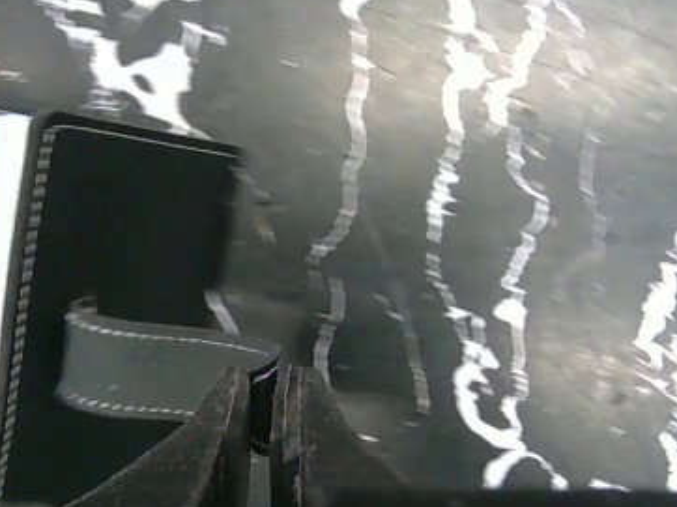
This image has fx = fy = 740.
- i need the depth for the spot at <578, 388>
- 21.4 cm
- At what distance from the camera does the spot at <273, 167> appear?
- 21.7 cm
- I need the actual distance from the spot at <273, 167> to the spot at <571, 240>, not the on-screen one.
- 8.7 cm
- dist the spot at <152, 397> to the spot at <578, 388>?
- 12.5 cm
- distance camera the spot at <651, 373>
- 21.1 cm
- Does the spot at <571, 240> appear deeper in the image than the spot at <152, 397>? Return a boolean.
- True
- what depth is the spot at <361, 478> at
- 8.6 cm
- What's the camera depth reading for the spot at <662, 40>?
- 20.1 cm
